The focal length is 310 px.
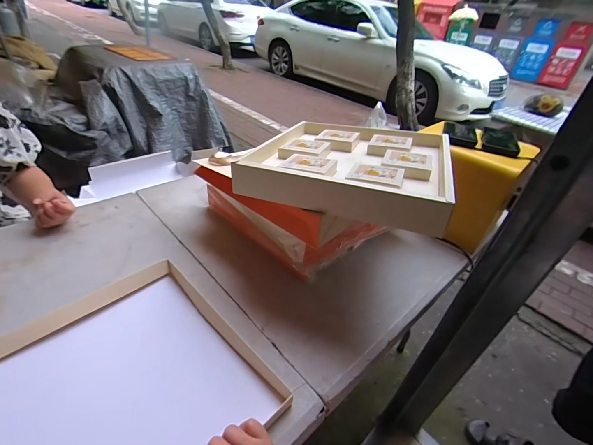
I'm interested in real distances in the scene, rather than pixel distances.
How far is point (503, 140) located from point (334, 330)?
666mm

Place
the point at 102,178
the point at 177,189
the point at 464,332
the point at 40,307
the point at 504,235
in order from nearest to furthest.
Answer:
the point at 40,307
the point at 504,235
the point at 464,332
the point at 177,189
the point at 102,178

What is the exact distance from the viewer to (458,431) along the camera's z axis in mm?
1147

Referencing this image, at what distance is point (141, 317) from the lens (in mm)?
538

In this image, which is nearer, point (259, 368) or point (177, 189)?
point (259, 368)

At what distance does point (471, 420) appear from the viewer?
1.151 meters

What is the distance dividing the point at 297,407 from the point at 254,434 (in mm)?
87

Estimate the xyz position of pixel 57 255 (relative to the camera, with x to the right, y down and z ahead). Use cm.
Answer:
(-49.6, 6.9, 63.6)

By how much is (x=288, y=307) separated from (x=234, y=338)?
116mm

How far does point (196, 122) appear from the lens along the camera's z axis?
2012 mm

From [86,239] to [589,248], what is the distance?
9.571 ft

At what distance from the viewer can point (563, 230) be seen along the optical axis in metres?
0.565

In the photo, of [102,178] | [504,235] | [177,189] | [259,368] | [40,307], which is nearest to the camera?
[259,368]

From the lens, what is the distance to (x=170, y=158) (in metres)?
1.446

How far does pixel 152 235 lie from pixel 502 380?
5.068 feet

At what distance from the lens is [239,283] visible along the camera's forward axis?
0.616m

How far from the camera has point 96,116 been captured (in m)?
1.550

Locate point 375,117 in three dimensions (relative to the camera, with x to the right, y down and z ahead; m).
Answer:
(0.272, -0.361, 1.057)

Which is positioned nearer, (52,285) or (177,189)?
(52,285)

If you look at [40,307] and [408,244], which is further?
[408,244]

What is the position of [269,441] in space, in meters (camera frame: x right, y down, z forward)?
(-0.033, 0.265, 0.370)

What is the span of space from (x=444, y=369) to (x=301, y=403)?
0.613 meters

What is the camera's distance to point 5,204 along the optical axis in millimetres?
969
